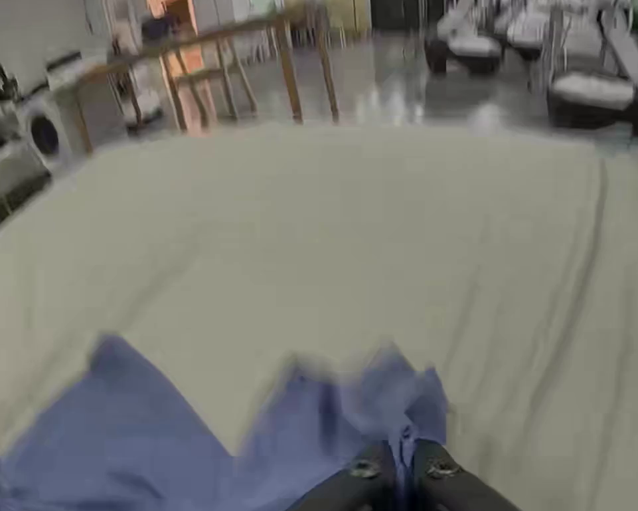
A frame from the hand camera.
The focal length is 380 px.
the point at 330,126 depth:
850 mm.
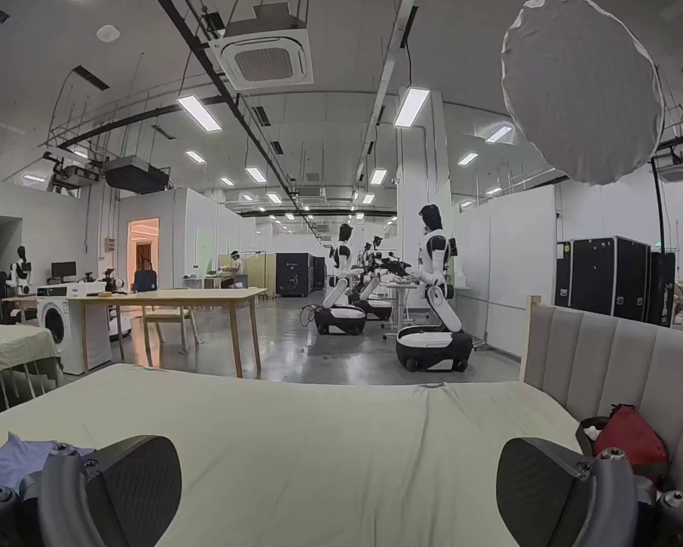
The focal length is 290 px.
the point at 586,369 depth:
651 mm.
